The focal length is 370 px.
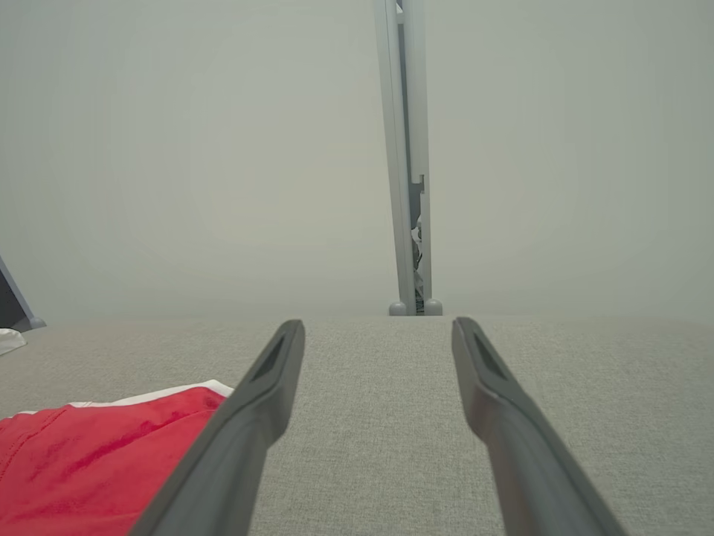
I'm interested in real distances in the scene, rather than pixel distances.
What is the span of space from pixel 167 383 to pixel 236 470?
0.390 meters

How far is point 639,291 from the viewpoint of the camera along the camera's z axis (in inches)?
27.04

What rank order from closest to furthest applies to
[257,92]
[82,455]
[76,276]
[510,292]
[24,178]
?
[82,455] → [257,92] → [510,292] → [24,178] → [76,276]

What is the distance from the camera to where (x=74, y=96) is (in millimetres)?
736

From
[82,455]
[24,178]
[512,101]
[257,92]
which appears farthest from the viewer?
[24,178]

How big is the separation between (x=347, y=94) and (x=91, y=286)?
0.766 meters

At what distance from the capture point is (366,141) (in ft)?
2.247

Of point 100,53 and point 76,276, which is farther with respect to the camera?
point 76,276

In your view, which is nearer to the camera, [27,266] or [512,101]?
[512,101]

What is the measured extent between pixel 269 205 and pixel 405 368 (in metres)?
0.506

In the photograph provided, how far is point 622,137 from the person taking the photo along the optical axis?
0.599 metres

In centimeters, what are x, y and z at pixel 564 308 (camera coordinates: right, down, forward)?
(42.3, 8.3, 72.4)

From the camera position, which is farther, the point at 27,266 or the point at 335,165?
the point at 27,266

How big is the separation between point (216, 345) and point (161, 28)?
57.0 cm

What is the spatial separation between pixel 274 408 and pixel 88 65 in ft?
2.910

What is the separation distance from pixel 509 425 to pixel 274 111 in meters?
0.718

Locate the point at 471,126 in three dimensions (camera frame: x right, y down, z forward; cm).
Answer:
(19.6, -24.2, 64.5)

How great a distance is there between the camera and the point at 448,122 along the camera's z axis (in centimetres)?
65.0

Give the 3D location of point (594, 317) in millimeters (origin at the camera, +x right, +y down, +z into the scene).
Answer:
(299, 62, 444)

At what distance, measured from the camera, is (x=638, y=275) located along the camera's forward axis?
0.675 m

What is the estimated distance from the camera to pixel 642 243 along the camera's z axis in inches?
25.74

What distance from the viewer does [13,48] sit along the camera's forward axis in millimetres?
714

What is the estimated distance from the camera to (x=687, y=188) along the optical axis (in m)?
0.604
